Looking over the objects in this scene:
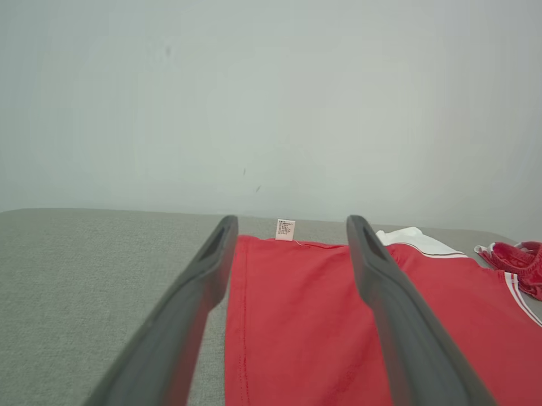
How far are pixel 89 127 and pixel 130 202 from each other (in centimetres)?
14.9

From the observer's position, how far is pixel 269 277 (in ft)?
1.04

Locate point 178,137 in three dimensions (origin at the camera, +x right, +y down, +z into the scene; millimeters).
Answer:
(-168, -120, 518)

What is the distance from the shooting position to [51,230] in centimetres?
36.1

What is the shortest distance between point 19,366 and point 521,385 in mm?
439

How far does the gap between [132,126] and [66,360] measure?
394 millimetres

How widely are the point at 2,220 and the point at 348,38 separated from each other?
611 mm

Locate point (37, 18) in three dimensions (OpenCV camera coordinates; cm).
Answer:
(-34.2, -27.1, 41.0)

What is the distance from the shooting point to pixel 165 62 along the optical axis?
46.6 cm

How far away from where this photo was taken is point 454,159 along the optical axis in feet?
2.08

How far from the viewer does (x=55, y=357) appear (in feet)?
0.69

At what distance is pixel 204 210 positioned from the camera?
58.3 centimetres

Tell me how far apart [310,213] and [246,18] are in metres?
0.40

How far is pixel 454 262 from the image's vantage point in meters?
0.40

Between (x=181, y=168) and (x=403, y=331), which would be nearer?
(x=403, y=331)

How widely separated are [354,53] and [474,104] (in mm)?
318

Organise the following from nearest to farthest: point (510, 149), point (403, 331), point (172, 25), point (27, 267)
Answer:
point (403, 331) < point (27, 267) < point (172, 25) < point (510, 149)

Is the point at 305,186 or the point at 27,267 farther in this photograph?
the point at 305,186

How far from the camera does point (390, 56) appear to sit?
0.52 m

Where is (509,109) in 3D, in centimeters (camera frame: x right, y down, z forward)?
(56.7, -22.5, 59.8)

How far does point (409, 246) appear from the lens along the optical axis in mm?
403

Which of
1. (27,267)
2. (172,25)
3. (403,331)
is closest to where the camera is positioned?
(403,331)

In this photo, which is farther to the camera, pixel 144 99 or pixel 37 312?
pixel 144 99
